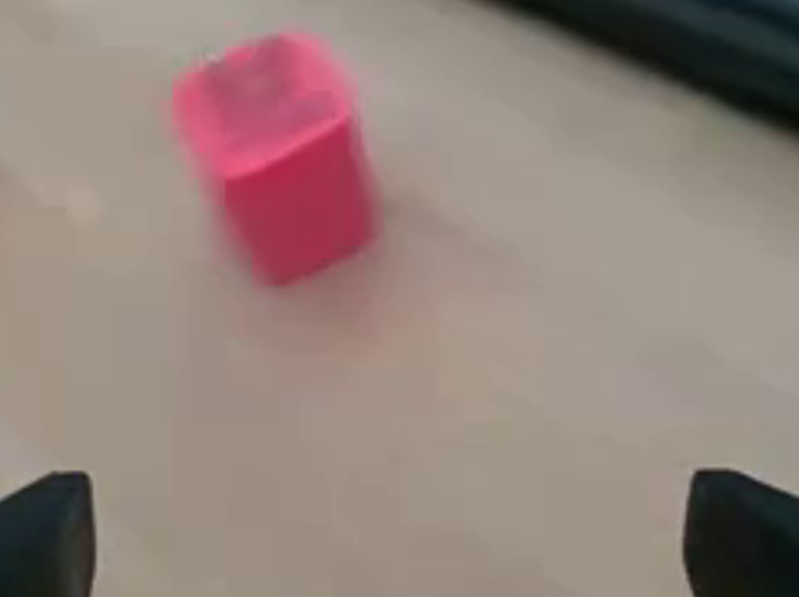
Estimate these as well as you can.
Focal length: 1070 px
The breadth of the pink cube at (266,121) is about 0.03 meters.
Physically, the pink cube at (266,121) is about 0.05 meters in length.
